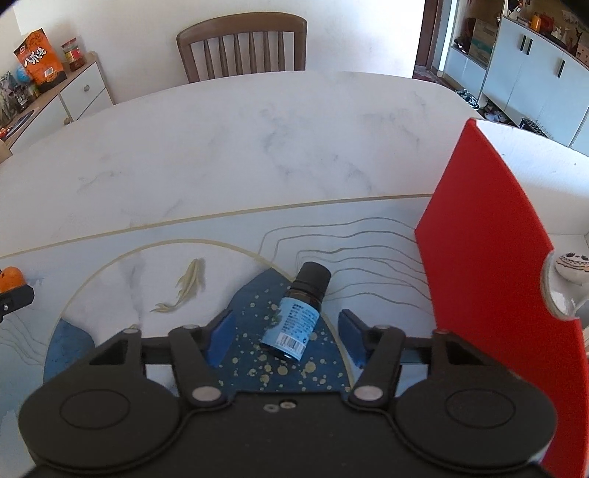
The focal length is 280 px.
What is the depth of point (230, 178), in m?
0.245
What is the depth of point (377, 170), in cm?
24.4
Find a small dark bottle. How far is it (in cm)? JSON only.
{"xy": [285, 341], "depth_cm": 14.3}
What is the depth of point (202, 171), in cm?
25.3
